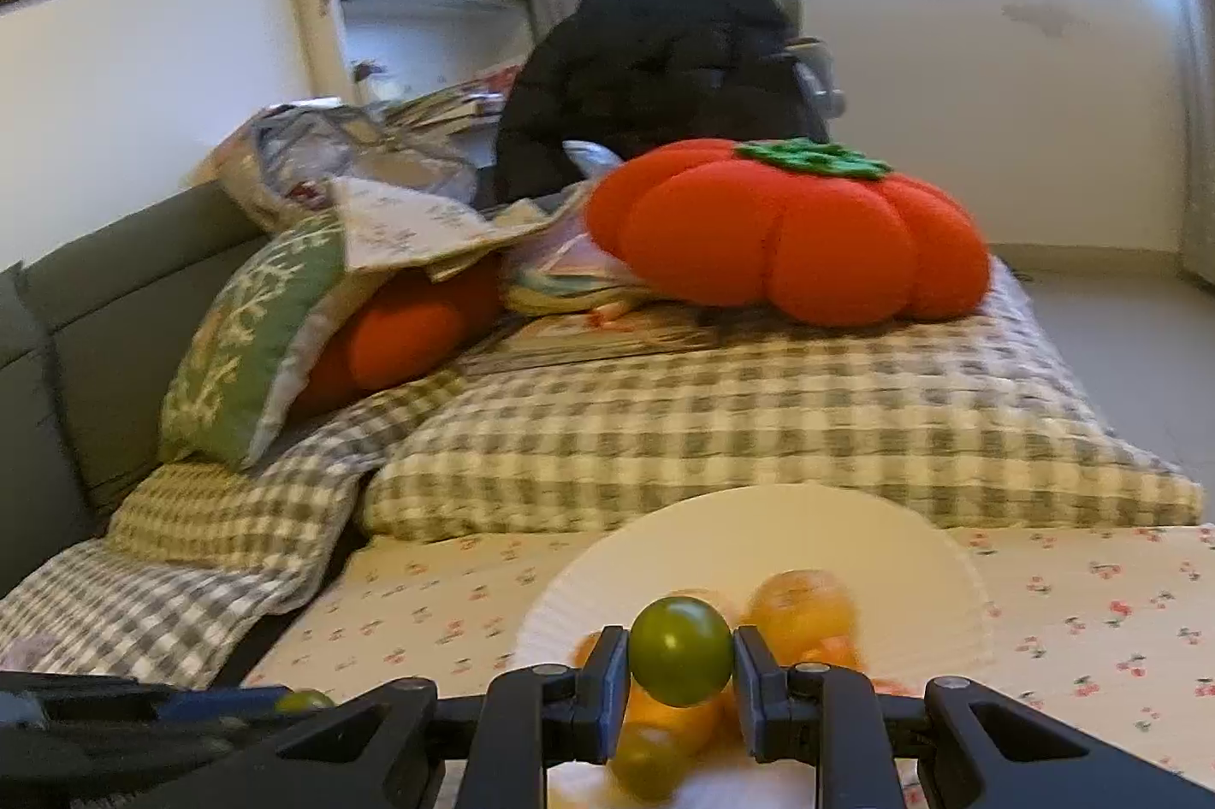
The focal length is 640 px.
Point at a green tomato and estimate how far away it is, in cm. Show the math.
Pixel: (677, 640)
Opposite edges: (680, 596), (680, 707)
Apparent size = 707 - 596 = 111 px
Physical size: about 2.5 cm
Distance from the camera = focal length * physical size / apparent size = 640 * 2.5 / 111 = 14.4 cm
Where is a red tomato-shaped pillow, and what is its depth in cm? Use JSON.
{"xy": [820, 231], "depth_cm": 42.7}
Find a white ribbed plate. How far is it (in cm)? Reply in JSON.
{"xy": [915, 586], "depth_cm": 28.0}
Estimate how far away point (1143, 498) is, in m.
0.31
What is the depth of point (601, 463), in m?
0.42
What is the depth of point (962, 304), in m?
0.46
